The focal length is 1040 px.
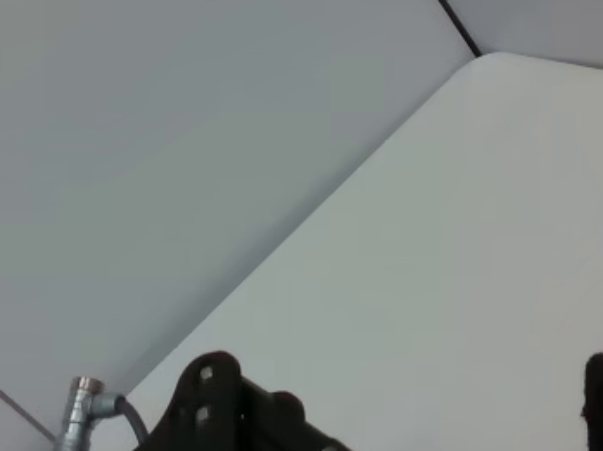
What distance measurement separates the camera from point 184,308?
72.4cm

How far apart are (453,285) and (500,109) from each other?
15.7 cm

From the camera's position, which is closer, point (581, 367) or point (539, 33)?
point (581, 367)

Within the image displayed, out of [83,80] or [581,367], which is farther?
[83,80]

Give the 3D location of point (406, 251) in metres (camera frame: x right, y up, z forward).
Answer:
(0.062, -0.015, 0.626)

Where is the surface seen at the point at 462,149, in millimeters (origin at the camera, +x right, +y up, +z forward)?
(102, 49, 674)

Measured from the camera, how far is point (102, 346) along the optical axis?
70.5cm

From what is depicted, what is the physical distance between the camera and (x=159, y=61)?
66.6 centimetres

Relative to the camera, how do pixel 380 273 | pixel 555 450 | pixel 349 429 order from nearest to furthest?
pixel 555 450
pixel 349 429
pixel 380 273

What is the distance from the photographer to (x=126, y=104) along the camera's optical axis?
0.664m

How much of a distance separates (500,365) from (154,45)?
0.301 m

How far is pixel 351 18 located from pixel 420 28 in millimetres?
57

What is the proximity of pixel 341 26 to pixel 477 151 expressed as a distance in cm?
13.6

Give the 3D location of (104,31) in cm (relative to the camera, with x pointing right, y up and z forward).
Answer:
(-12.3, 12.1, 64.3)

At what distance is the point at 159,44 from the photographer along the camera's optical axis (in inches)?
26.08

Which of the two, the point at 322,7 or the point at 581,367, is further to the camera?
the point at 322,7

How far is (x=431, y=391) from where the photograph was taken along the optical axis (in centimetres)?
52.7

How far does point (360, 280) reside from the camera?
2.073 ft

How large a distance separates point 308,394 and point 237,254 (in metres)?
0.174

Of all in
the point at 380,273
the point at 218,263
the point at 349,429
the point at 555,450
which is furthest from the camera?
the point at 218,263

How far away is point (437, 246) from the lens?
2.008 ft

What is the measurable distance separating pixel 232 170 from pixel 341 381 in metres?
0.198

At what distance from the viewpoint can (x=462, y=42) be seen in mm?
771
